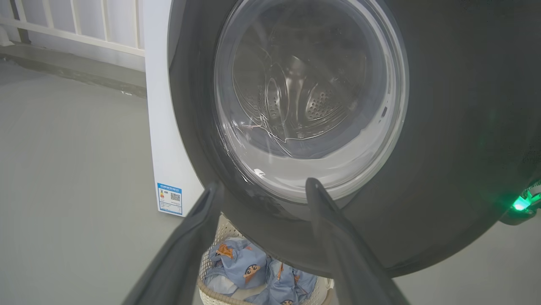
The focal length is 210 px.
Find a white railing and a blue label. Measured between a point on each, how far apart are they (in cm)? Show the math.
White railing: at (76, 34), depth ~ 117.8 cm
Blue label: at (169, 198), depth ~ 57.8 cm
Offset across the image ~ 115.8 cm
Depth offset = 117.8 - 57.8 = 60.0 cm
Distance = sqrt(offset across the image**2 + depth offset**2) = sqrt(115.8**2 + 60.0**2) = 130.4 cm
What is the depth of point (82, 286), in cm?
43.1
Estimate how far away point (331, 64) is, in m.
0.402
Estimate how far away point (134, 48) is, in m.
1.214
